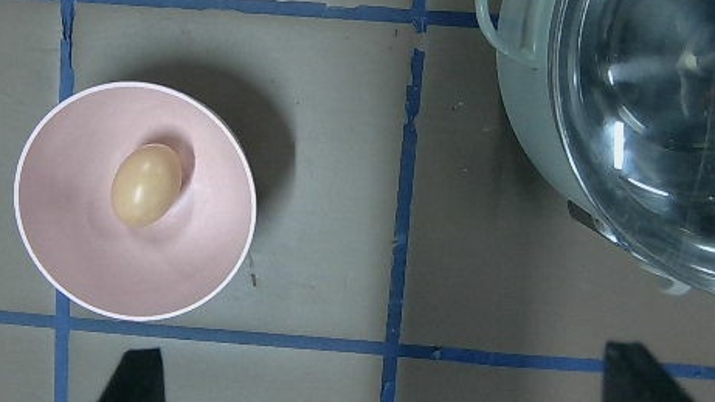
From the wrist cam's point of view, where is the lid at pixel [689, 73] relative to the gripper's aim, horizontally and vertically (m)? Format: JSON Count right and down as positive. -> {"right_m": 0.213, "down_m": -0.045}
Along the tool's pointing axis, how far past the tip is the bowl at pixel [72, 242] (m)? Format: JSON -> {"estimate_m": 0.305}
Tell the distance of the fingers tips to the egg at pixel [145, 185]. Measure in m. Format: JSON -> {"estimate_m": 0.341}
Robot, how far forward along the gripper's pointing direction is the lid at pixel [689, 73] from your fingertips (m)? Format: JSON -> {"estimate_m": 0.295}
